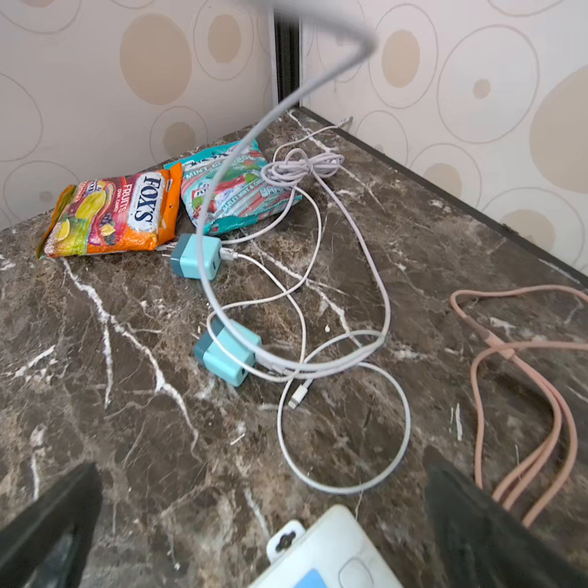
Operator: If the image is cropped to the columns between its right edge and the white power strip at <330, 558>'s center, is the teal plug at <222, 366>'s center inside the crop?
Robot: no
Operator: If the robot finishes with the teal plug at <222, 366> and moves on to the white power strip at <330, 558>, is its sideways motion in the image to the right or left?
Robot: right
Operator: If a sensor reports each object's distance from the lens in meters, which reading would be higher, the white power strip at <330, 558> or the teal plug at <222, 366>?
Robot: the teal plug
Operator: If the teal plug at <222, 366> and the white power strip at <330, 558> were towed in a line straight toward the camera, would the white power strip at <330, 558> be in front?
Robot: yes
